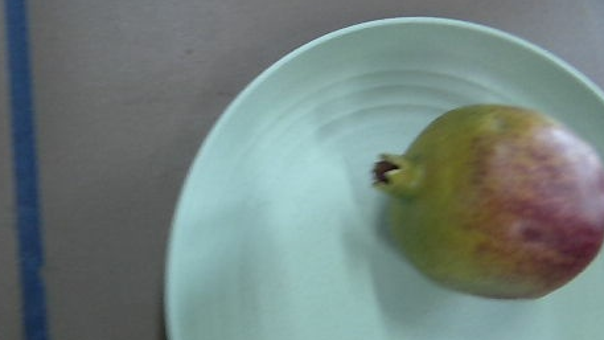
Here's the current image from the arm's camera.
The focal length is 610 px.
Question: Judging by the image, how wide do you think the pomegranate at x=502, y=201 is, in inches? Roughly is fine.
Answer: 3 inches

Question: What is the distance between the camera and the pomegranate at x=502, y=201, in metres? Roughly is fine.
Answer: 0.21 metres

